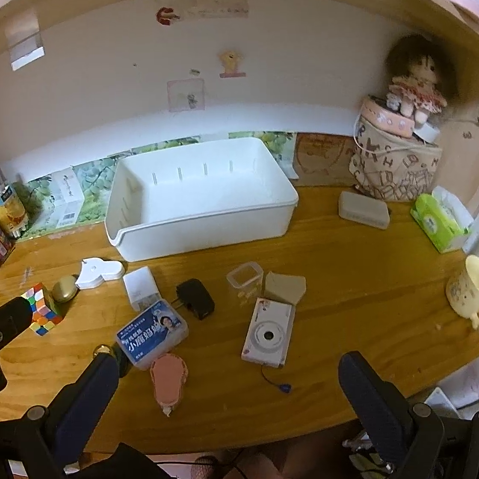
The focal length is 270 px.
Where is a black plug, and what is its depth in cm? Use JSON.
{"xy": [196, 299], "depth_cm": 36.8}
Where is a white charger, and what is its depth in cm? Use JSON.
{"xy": [140, 293], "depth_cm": 37.1}
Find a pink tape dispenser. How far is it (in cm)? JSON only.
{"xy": [169, 382], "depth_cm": 30.6}
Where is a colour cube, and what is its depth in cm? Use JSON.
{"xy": [40, 310], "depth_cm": 32.6}
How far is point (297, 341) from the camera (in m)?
0.35
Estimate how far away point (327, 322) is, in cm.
36.5
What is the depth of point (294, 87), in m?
0.43
